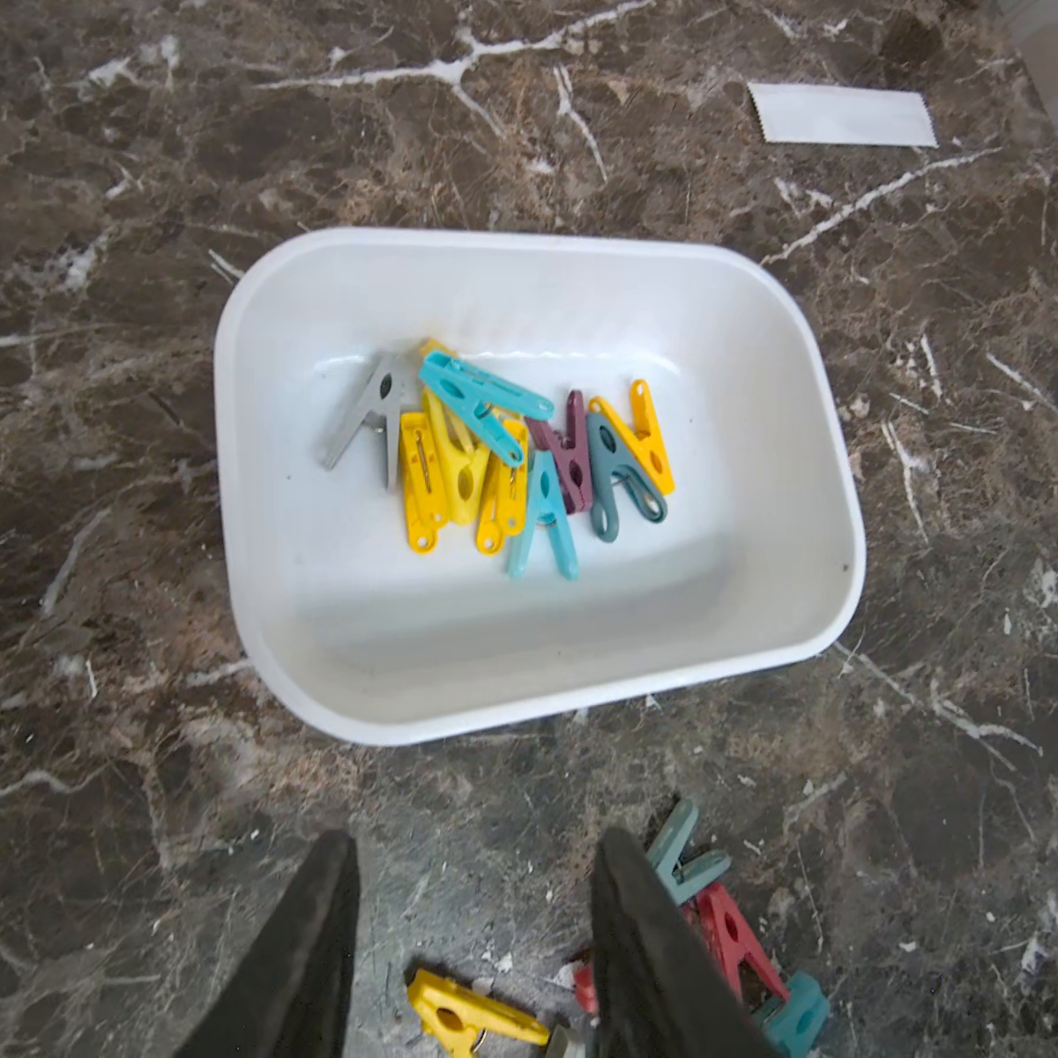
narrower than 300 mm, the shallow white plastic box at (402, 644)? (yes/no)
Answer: yes
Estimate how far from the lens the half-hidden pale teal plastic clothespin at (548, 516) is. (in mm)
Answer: 265
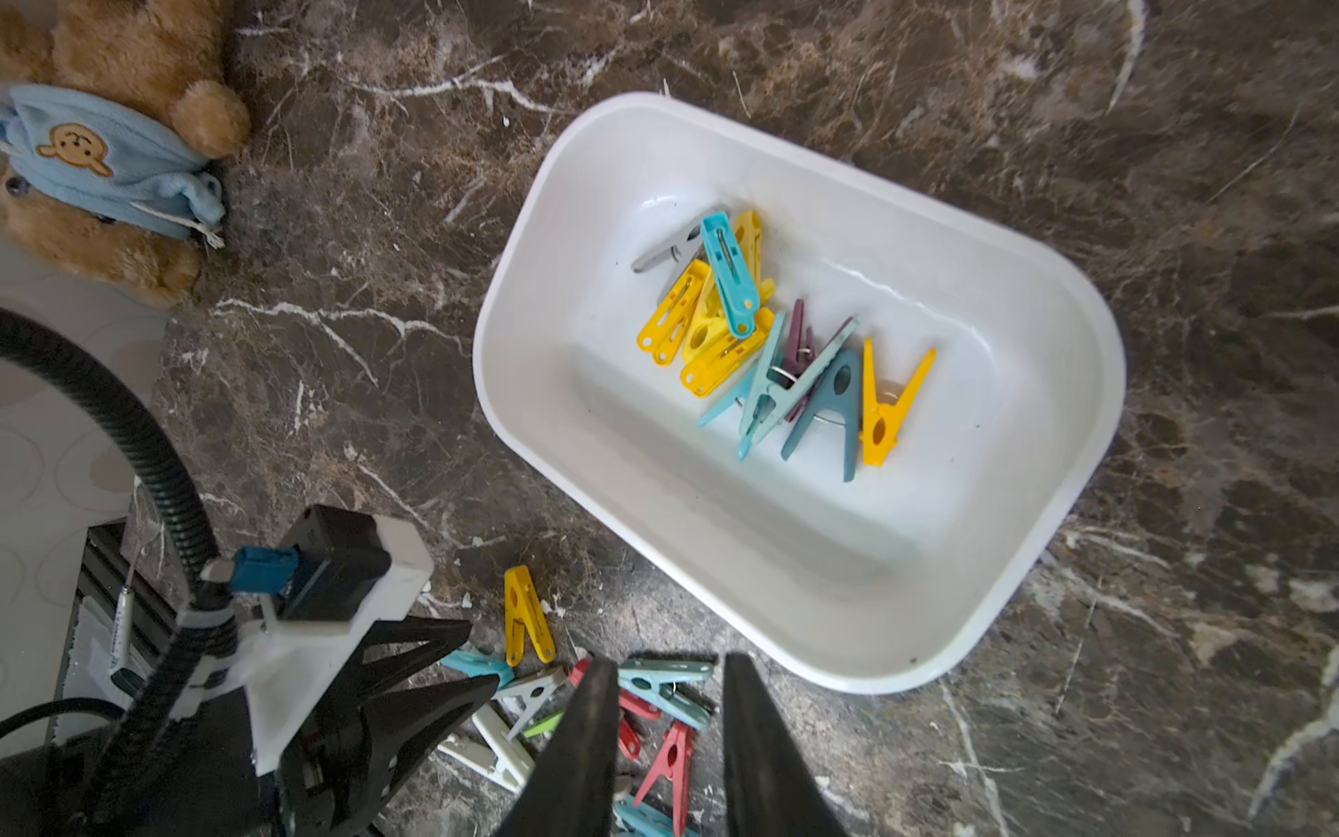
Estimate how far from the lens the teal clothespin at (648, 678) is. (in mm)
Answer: 257
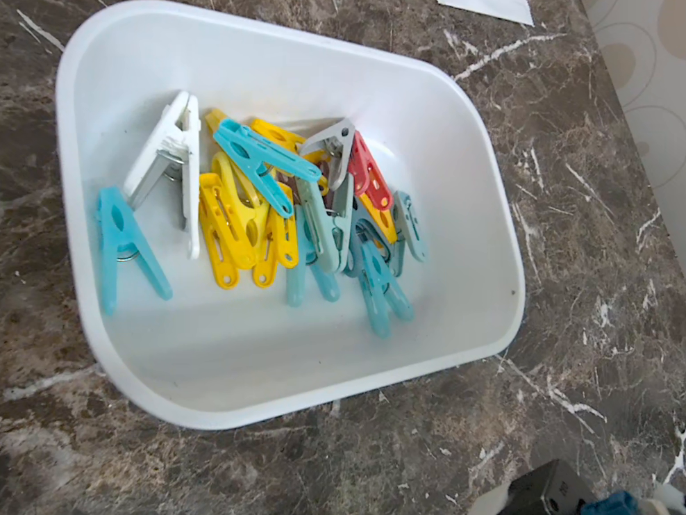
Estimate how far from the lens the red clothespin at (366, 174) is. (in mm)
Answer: 280
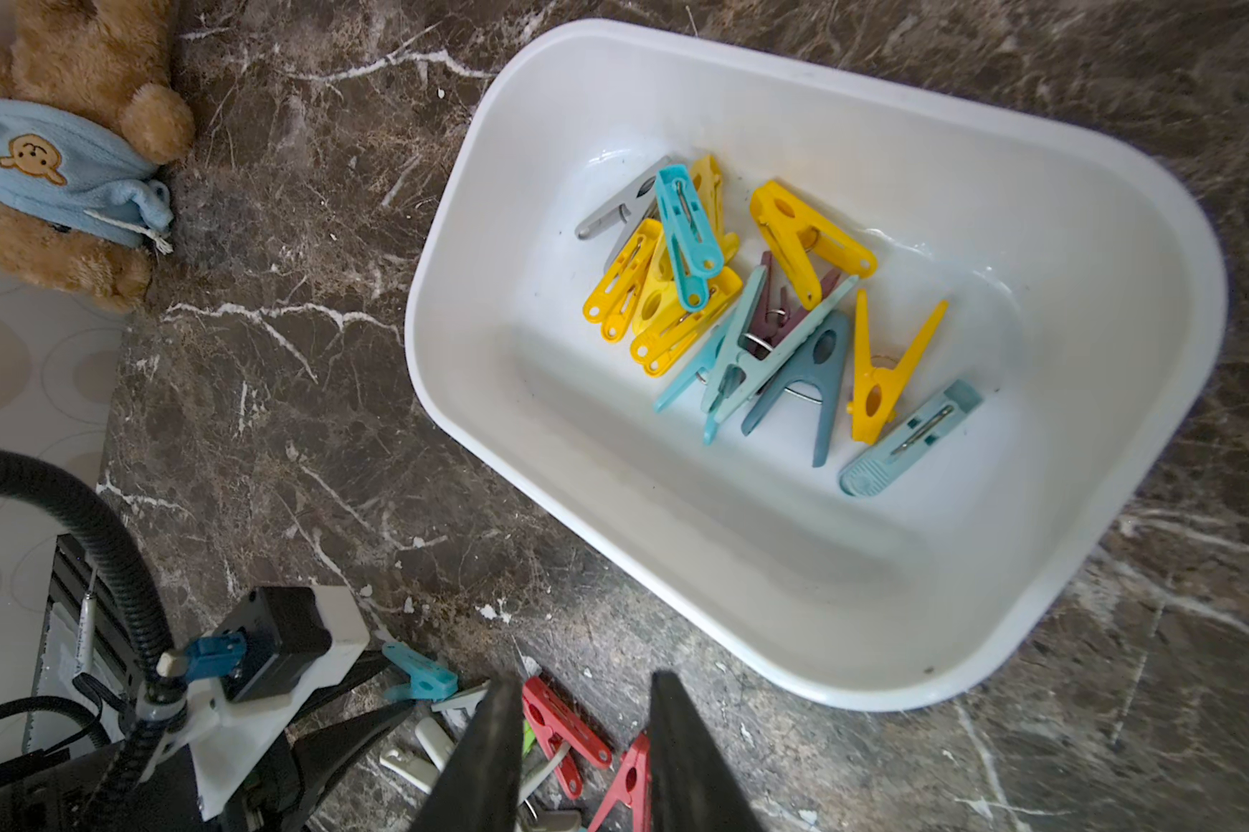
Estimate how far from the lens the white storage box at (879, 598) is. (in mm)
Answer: 184
